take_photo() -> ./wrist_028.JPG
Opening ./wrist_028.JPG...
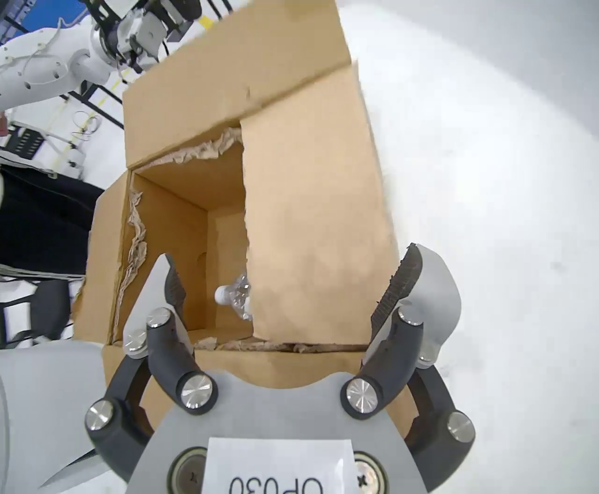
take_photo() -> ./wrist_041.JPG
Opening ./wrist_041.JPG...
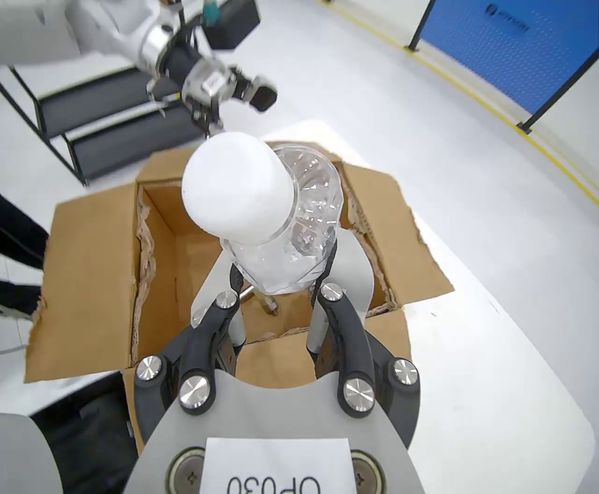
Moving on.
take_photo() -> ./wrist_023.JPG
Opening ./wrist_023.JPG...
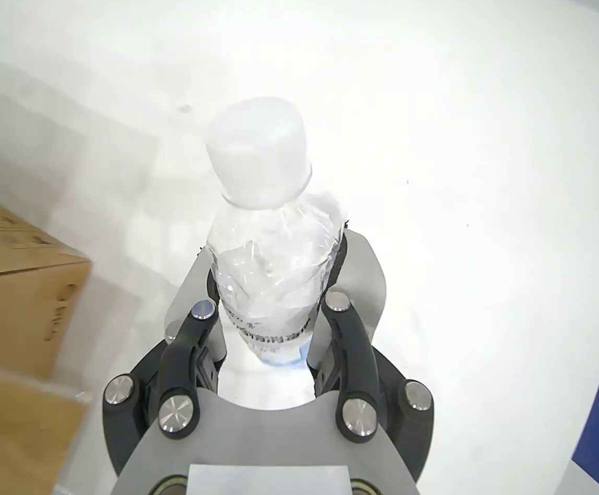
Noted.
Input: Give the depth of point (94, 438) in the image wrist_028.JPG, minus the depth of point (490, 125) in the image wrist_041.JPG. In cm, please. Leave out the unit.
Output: -178.7
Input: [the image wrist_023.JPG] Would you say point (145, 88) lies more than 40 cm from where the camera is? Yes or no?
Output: No
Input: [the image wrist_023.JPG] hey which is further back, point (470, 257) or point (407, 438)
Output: point (470, 257)
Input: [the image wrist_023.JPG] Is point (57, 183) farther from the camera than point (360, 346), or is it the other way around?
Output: point (57, 183)
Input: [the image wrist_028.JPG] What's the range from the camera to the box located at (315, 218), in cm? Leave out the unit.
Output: 18.3
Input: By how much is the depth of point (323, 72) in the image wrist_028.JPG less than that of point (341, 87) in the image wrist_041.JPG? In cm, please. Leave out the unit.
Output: 160.0
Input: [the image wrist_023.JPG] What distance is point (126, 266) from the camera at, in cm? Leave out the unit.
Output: 22.3
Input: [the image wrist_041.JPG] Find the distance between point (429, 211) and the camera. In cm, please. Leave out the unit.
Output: 133.2
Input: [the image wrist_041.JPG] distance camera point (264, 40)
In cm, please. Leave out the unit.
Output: 201.8
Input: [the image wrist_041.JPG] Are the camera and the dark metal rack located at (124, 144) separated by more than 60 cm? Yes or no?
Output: Yes
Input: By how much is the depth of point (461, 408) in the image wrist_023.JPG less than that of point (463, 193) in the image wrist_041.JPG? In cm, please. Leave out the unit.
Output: 119.0
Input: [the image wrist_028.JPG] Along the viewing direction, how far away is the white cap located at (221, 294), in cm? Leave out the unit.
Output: 32.5
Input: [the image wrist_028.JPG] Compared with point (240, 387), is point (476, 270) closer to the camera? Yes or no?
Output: No
